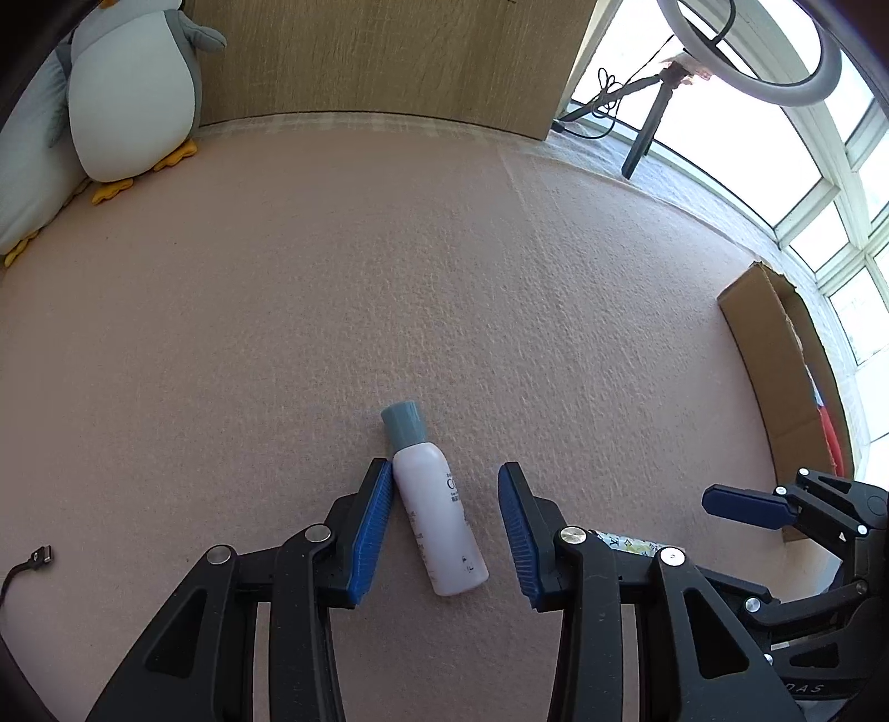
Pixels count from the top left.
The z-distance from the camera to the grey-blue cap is 12.0 centimeters.
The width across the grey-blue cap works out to 1.4 centimeters.
